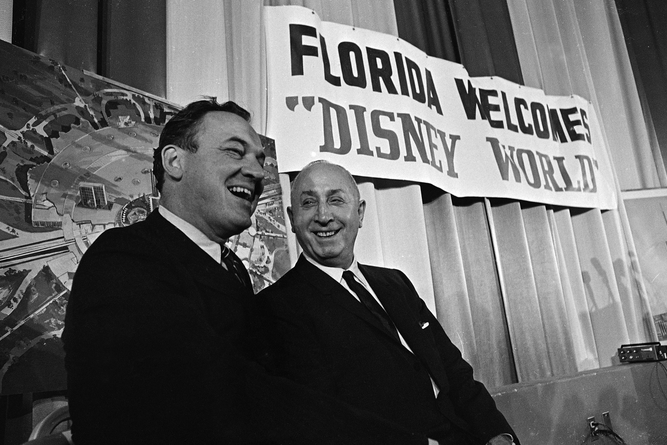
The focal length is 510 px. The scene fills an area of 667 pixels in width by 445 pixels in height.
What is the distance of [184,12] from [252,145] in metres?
0.89

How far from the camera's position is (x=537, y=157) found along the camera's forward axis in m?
2.85

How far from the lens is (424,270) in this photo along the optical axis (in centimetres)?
231

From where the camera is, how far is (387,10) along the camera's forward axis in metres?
2.56

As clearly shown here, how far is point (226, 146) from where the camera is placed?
1.24 metres

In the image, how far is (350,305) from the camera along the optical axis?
4.62ft

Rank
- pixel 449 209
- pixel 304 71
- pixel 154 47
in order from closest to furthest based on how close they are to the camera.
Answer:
pixel 154 47 < pixel 304 71 < pixel 449 209

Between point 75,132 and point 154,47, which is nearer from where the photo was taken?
point 75,132

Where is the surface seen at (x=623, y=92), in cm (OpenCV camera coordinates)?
(194, -87, 340)

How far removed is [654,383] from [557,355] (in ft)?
1.43

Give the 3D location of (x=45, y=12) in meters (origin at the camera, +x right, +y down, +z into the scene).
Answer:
(-0.85, -0.62, 1.51)

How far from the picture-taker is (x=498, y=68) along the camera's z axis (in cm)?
294

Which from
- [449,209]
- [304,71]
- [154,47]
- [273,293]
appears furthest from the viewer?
[449,209]

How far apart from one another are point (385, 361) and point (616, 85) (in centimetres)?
298

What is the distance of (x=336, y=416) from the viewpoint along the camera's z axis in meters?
1.15

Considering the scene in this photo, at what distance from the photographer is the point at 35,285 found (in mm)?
1131

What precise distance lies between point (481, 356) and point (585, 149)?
4.88 ft

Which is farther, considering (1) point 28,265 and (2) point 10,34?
(2) point 10,34

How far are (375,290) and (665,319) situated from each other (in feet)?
7.84

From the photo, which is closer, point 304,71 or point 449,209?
point 304,71

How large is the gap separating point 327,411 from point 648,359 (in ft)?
6.76

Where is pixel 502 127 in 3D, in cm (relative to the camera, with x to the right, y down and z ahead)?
(93, -52, 278)

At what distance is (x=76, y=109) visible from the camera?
4.18 ft
